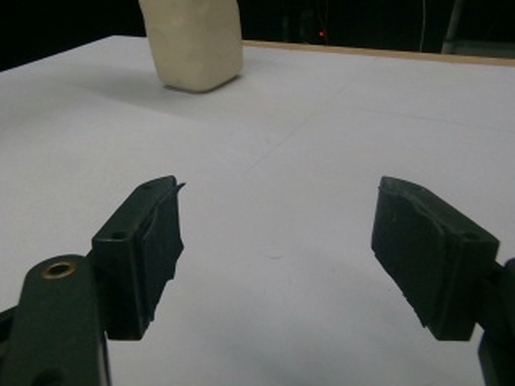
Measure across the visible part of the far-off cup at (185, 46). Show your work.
True size ≈ 9.6 cm
Edges: (150, 46), (242, 46)
Size in pixels = 242 − 150 = 92 px
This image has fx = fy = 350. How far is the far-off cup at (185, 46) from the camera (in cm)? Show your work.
Depth = focal length × true size / size in pixels = 350 × 9.6 / 92 = 36.5 cm
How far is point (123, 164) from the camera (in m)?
0.27
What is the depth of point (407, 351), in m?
0.13
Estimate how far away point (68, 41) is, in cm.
98.6
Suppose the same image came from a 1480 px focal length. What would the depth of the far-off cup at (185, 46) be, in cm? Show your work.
Depth = focal length × true size / size in pixels = 1480 × 9.6 / 92 = 154.4 cm
